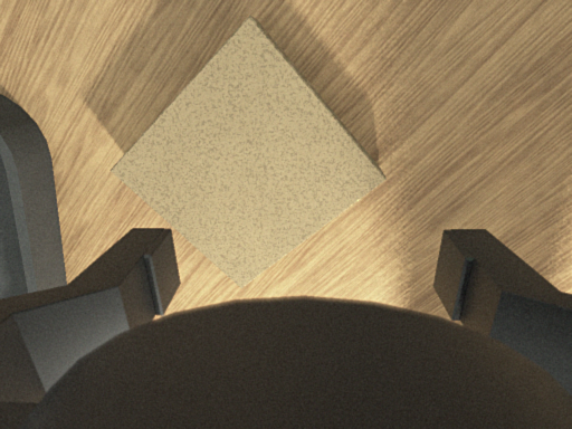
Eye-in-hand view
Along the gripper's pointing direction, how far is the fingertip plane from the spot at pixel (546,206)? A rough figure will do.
about 5 inches
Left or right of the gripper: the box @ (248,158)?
left
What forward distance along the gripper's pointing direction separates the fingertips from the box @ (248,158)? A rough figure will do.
about 5 inches
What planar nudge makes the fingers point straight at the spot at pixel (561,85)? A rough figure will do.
6 inches right / 1 inch up
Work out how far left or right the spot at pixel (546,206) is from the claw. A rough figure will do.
6 inches right
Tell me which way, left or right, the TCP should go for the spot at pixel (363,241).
right
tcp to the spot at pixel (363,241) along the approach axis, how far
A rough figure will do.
about 6 inches
